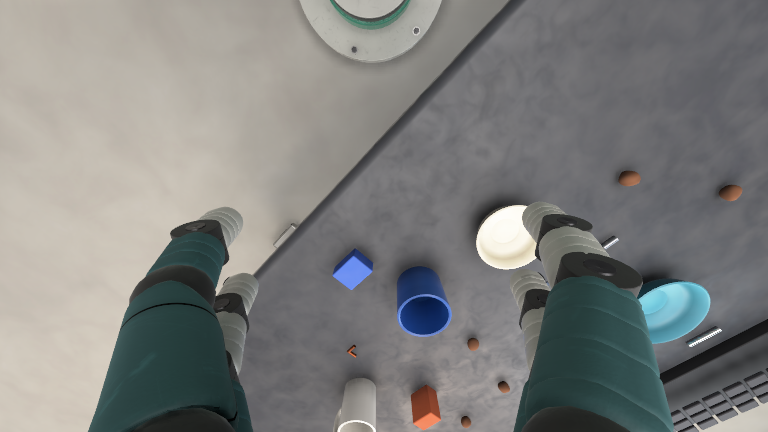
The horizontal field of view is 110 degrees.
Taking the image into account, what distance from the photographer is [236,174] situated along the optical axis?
1.131m

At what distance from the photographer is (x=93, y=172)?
44.52 inches

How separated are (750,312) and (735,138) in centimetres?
33.7

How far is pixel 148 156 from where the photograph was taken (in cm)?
110.4

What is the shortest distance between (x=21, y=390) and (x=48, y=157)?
165.3cm

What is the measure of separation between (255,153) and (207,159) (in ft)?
0.670

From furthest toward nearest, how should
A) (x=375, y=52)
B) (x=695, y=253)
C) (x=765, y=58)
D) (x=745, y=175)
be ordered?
(x=375, y=52)
(x=695, y=253)
(x=745, y=175)
(x=765, y=58)

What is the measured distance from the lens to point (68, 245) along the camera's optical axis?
1.264m

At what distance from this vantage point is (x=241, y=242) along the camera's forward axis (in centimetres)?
125.4

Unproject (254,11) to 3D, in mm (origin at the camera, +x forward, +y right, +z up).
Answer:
(916, -441, 696)

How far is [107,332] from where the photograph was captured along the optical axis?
1469 mm

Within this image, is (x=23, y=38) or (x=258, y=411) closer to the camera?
(x=258, y=411)

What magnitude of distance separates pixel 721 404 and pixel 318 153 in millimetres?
1218

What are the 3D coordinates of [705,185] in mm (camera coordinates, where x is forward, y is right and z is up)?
(380, 454, 43)

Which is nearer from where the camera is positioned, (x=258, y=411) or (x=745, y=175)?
(x=745, y=175)

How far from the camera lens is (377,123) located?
1.051 m

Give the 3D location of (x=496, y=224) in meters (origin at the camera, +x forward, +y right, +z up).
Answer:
(0.397, 0.166, -0.013)

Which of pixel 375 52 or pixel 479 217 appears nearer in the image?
pixel 479 217

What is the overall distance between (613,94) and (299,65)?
3.144 ft

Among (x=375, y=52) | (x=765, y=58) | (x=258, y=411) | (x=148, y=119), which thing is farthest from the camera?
(x=148, y=119)

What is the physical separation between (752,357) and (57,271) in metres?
2.412

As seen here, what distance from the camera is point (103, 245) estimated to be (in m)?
1.263

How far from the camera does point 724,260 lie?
42.6 cm
